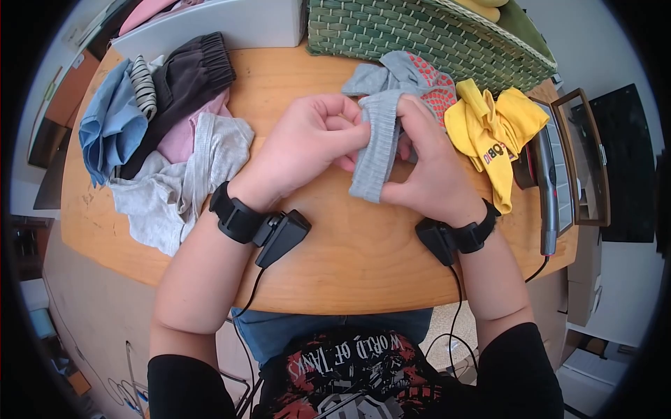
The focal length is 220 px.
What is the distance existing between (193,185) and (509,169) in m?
0.430

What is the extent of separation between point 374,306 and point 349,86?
0.296m

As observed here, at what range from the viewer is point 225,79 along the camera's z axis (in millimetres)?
210

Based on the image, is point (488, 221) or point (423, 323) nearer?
point (488, 221)

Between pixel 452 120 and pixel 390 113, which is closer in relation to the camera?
pixel 390 113

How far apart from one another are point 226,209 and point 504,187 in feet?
1.168

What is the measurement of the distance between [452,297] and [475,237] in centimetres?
14.6

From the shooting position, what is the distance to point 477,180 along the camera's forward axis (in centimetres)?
29.3

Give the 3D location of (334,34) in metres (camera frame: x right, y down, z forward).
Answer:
(-0.010, -0.224, 0.219)

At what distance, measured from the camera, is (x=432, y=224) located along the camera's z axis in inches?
9.35

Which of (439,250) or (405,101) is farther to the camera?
(439,250)

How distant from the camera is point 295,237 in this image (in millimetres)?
206

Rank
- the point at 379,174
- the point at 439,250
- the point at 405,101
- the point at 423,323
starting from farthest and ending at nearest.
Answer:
the point at 423,323 → the point at 439,250 → the point at 379,174 → the point at 405,101

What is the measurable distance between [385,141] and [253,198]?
127 mm

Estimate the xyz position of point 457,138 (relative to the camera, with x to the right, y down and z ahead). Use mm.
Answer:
(167, -94, 268)

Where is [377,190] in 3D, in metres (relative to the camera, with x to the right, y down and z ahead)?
(0.035, -0.014, 0.207)

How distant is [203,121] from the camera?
192 mm

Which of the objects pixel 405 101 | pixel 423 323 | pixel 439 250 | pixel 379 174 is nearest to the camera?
pixel 405 101

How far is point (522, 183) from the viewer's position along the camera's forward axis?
30.9cm

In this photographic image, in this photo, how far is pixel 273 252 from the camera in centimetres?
20.9

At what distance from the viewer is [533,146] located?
0.828ft

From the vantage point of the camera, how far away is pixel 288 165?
0.175m

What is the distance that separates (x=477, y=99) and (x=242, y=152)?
1.055 ft
